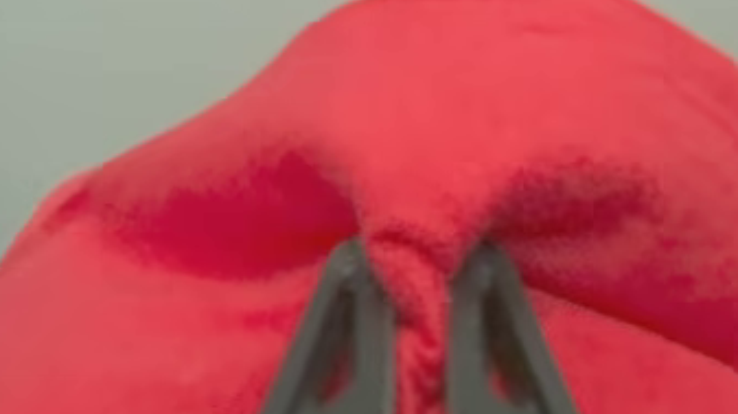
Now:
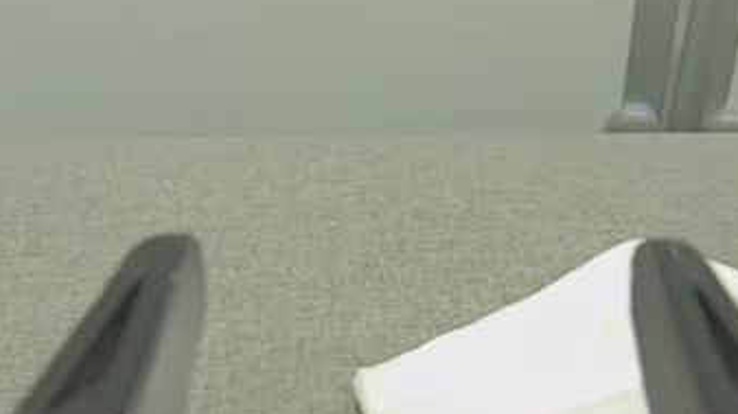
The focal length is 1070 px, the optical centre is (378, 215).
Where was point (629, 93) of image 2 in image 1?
out of view
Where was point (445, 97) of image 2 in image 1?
out of view
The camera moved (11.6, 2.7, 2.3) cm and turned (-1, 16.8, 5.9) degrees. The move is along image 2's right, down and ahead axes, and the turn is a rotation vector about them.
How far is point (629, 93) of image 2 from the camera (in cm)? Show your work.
Same point in image 1: out of view, so can't triangulate
Estimated depth ≈ 77.9 cm
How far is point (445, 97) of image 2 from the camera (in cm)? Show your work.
Same point in image 1: out of view, so can't triangulate
Estimated depth ≈ 77.5 cm
